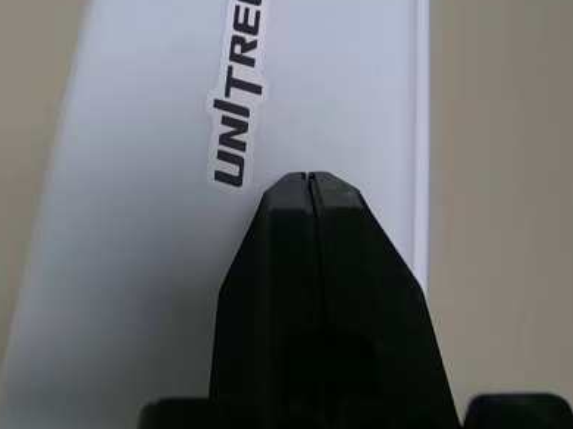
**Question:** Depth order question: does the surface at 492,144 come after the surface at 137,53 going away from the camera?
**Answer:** yes

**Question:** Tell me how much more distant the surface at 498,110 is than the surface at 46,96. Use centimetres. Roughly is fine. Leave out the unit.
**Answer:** 3

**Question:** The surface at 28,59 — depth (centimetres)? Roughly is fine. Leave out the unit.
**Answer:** 14

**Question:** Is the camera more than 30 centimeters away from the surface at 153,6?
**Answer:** no

